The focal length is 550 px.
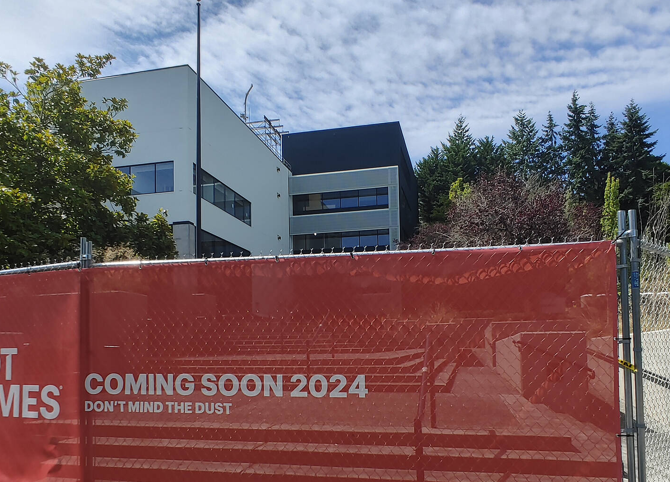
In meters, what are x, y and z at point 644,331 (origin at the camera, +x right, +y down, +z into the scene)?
(2.55, 0.75, 4.57)

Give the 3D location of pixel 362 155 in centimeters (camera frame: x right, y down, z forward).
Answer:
(232, -710, 4711)

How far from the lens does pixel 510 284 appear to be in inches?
141

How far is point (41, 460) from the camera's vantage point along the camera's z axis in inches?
165

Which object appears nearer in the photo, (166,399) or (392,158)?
(166,399)

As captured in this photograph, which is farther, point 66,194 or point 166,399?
point 66,194

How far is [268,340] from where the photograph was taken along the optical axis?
389cm

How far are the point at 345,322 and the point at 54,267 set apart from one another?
8.23 ft

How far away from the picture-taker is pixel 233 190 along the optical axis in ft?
95.5

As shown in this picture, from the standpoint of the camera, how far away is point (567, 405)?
3453mm

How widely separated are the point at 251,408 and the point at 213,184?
23388 millimetres

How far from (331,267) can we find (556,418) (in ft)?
5.74

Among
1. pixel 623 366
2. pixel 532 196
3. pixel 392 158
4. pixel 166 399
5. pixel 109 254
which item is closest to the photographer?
pixel 623 366

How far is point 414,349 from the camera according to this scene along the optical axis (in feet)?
12.0

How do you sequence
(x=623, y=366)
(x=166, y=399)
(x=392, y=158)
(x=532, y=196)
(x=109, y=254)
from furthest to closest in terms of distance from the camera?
1. (x=392, y=158)
2. (x=532, y=196)
3. (x=109, y=254)
4. (x=166, y=399)
5. (x=623, y=366)

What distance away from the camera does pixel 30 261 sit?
9.65 m

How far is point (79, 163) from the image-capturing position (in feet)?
38.6

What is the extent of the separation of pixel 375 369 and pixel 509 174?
39.3 meters

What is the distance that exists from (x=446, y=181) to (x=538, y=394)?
5953cm

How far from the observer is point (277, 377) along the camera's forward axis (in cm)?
382

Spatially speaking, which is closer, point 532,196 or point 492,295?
point 492,295

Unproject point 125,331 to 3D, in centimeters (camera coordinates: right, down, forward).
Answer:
(-163, 71, 418)

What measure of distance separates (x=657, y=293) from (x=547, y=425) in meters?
1.53
